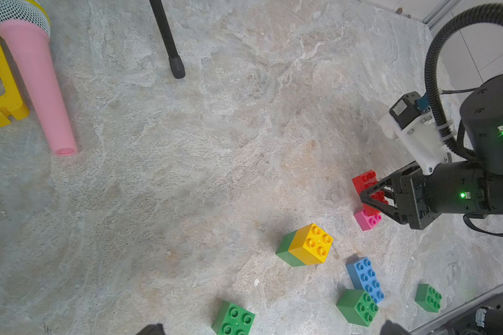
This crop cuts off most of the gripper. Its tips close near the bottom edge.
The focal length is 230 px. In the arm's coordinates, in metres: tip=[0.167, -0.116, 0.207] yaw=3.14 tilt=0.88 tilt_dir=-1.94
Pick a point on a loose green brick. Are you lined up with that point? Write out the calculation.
Loose green brick: pixel (233, 322)
Going straight down, the gripper lands at: (206, 303)
Error right in the picture ≈ 0.024 m
Error up in the picture ≈ -0.016 m
Picture right, in the arm's axes = (cos(yaw), sin(yaw)) = (cos(3.14), sin(3.14)) = (-1.000, 0.002)
Picture up, in the arm's axes = (-sin(yaw), cos(yaw)) = (-0.002, -1.000)
Move = error right · picture right + error up · picture up = 0.024 · (-1.000, 0.002) + (-0.016) · (-0.002, -1.000) = (-0.024, 0.016) m
Goal = tip + move = (0.167, -0.116) + (-0.024, 0.016) = (0.143, -0.100) m
Length of the move = √((-0.024)² + 0.016²) = 0.029 m
Lined up (within 0.02 m)? 0.029 ≥ 0.02, so no
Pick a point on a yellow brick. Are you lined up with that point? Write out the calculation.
Yellow brick: pixel (311, 243)
Going straight down, the gripper lands at: (206, 303)
Error right in the picture ≈ 0.099 m
Error up in the picture ≈ 0.058 m
Picture right, in the arm's axes = (cos(yaw), sin(yaw)) = (cos(3.14), sin(3.14)) = (-1.000, 0.002)
Picture up, in the arm's axes = (-sin(yaw), cos(yaw)) = (-0.002, -1.000)
Move = error right · picture right + error up · picture up = 0.099 · (-1.000, 0.002) + 0.058 · (-0.002, -1.000) = (-0.099, -0.058) m
Goal = tip + move = (0.167, -0.116) + (-0.099, -0.058) = (0.068, -0.174) m
Length of the move = √((-0.099)² + (-0.058)²) = 0.115 m
Lined up (within 0.02 m)? 0.115 ≥ 0.02, so no
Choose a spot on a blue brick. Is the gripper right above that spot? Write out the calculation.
Blue brick: pixel (366, 277)
Going straight down, the gripper lands at: (206, 303)
Error right in the picture ≈ 0.223 m
Error up in the picture ≈ 0.027 m
Picture right, in the arm's axes = (cos(yaw), sin(yaw)) = (cos(3.14), sin(3.14)) = (-1.000, 0.002)
Picture up, in the arm's axes = (-sin(yaw), cos(yaw)) = (-0.002, -1.000)
Move = error right · picture right + error up · picture up = 0.223 · (-1.000, 0.002) + 0.027 · (-0.002, -1.000) = (-0.223, -0.027) m
Goal = tip + move = (0.167, -0.116) + (-0.223, -0.027) = (-0.056, -0.143) m
Length of the move = √((-0.223)² + (-0.027)²) = 0.225 m
Lined up (within 0.02 m)? 0.225 ≥ 0.02, so no
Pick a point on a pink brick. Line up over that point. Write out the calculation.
Pink brick: pixel (367, 220)
Going straight down, the gripper lands at: (206, 303)
Error right in the picture ≈ 0.241 m
Error up in the picture ≈ 0.110 m
Picture right, in the arm's axes = (cos(yaw), sin(yaw)) = (cos(3.14), sin(3.14)) = (-1.000, 0.002)
Picture up, in the arm's axes = (-sin(yaw), cos(yaw)) = (-0.002, -1.000)
Move = error right · picture right + error up · picture up = 0.241 · (-1.000, 0.002) + 0.110 · (-0.002, -1.000) = (-0.241, -0.110) m
Goal = tip + move = (0.167, -0.116) + (-0.241, -0.110) = (-0.074, -0.226) m
Length of the move = √((-0.241)² + (-0.110)²) = 0.265 m
Lined up before moving (within 0.02 m)? 0.265 ≥ 0.02, so no
